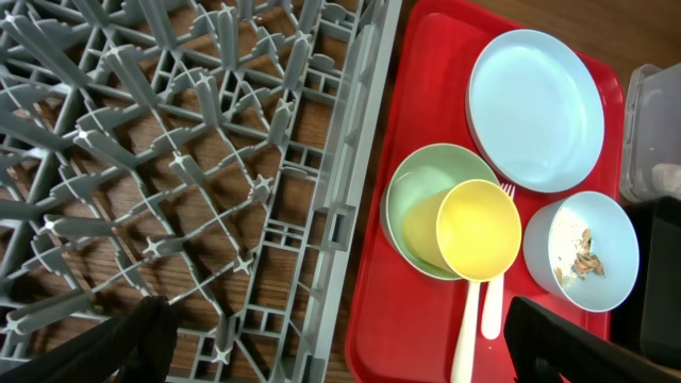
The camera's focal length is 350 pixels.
Question: Of the two upright gridlines in a rule-of-thirds overlay, which one, left or right, is closer to the yellow cup?
Answer: right

Question: Measuring the yellow cup's sideways offset from the gripper along the camera's left-to-right axis, is it negative or positive?
Answer: positive

